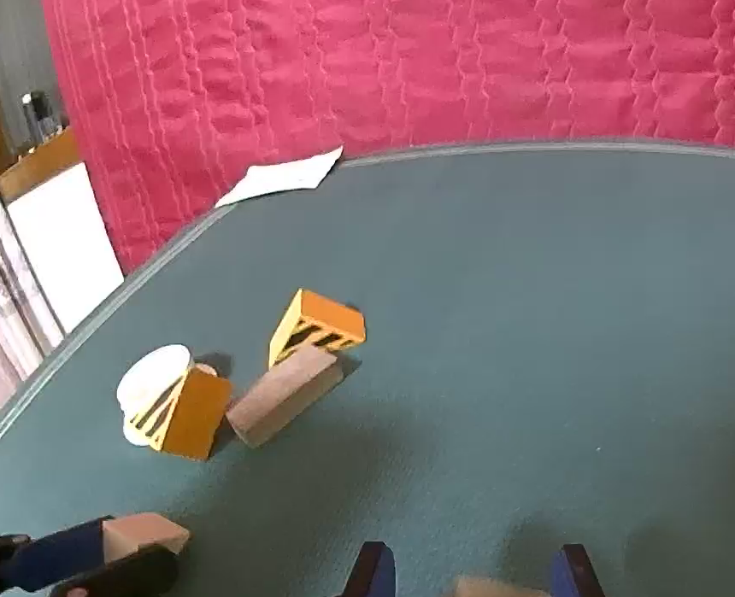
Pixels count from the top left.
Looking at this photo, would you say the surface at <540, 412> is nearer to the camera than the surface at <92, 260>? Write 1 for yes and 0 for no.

1

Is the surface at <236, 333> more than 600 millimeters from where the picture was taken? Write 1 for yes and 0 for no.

0

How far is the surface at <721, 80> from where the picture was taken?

About 465 millimeters from the camera.

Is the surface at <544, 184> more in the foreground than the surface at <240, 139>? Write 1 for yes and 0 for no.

1

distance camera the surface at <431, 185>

Somewhere near 490 millimeters.

